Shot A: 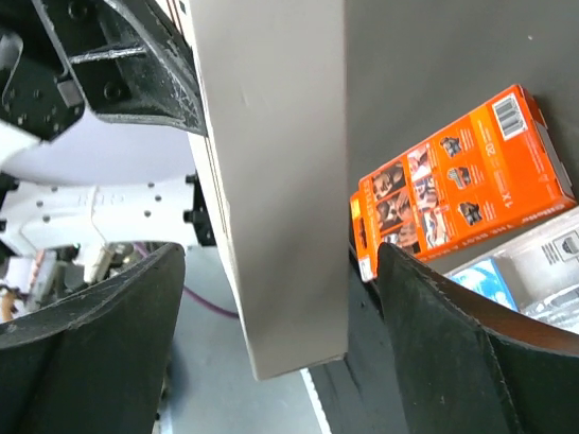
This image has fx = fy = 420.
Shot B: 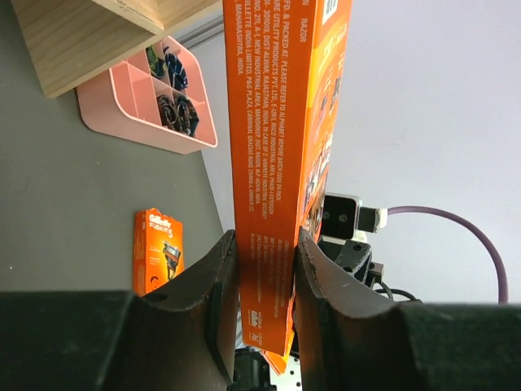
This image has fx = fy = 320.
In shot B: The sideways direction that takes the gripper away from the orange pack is right.
